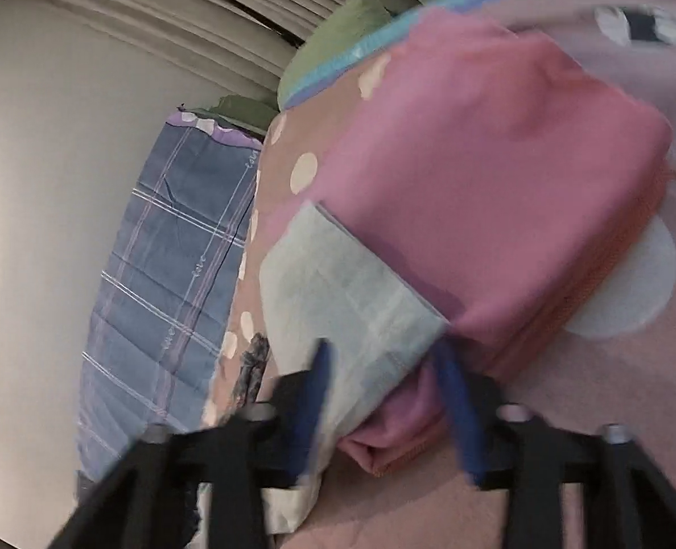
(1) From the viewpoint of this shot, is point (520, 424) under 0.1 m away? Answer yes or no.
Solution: Yes
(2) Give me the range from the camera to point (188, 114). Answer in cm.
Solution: 105.4 cm
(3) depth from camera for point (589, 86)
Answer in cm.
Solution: 9.5 cm
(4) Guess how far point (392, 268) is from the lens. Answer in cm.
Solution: 14.1 cm
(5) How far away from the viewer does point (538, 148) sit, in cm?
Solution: 10.8 cm
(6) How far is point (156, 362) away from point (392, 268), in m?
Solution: 1.073 m
